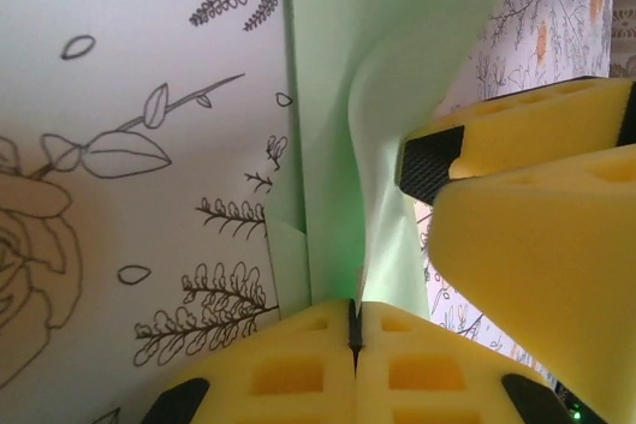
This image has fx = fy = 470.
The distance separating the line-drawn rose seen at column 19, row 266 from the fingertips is 61 mm.
